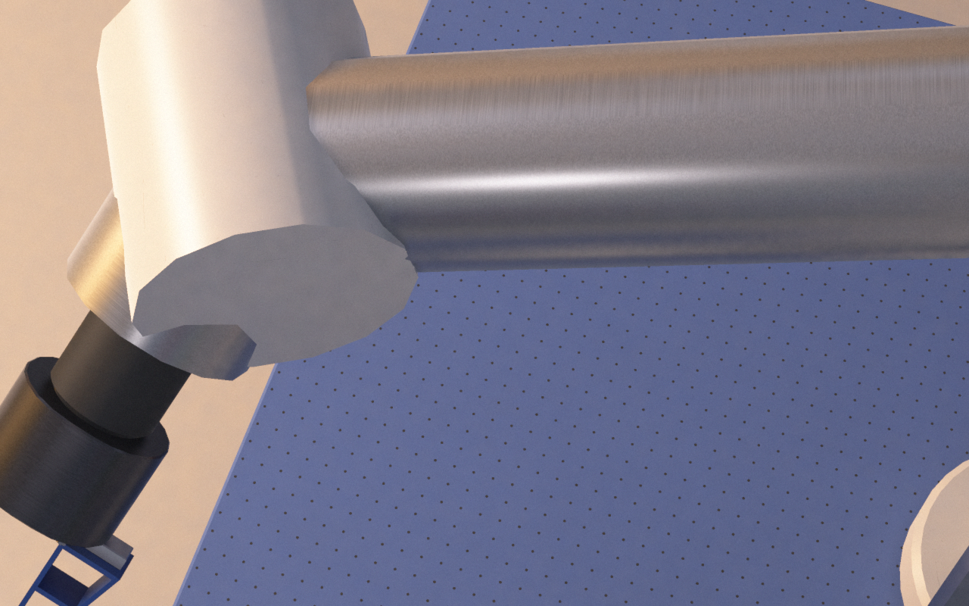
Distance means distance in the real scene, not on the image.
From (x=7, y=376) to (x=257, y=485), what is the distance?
3.025 feet

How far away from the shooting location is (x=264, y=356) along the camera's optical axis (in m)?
0.764

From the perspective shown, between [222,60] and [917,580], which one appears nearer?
[222,60]

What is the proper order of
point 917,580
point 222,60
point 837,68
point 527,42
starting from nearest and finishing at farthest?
1. point 837,68
2. point 222,60
3. point 917,580
4. point 527,42

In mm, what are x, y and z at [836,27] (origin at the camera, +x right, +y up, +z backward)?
(214, 167, -1205)

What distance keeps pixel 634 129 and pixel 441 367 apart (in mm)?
429

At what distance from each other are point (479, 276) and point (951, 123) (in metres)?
0.491

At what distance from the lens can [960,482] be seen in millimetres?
1029

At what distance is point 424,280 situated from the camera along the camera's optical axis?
1.115 m

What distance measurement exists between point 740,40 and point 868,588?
43.6 cm

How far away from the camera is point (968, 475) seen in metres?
1.032

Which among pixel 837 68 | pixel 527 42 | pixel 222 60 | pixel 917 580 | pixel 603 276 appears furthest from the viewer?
pixel 527 42

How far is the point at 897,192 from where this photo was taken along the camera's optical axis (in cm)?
66.2

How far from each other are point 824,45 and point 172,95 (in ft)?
0.757

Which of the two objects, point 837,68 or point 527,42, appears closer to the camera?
point 837,68

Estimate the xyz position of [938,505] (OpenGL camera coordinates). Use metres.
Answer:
(0.234, -0.104, -1.023)

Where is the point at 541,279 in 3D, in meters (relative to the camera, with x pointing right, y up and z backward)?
(0.032, 0.013, -1.117)

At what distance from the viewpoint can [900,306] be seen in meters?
1.117

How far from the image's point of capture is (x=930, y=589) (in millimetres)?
1002

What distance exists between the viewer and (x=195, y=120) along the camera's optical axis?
27.70 inches

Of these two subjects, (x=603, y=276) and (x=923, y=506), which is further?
(x=603, y=276)

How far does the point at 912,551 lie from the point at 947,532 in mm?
21

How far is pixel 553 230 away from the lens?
69.6 cm
